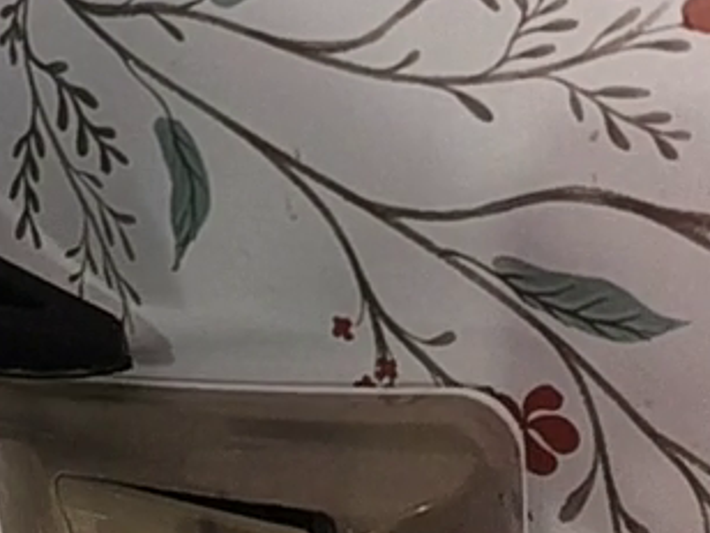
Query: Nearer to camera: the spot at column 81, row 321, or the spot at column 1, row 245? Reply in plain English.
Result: The spot at column 81, row 321 is nearer.
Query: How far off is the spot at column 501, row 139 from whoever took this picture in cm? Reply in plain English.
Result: That's 11 cm.
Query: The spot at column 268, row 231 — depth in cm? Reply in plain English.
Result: Approximately 13 cm.
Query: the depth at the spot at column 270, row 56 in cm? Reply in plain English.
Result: Approximately 13 cm.
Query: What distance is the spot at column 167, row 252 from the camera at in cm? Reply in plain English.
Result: I'd say 14 cm.
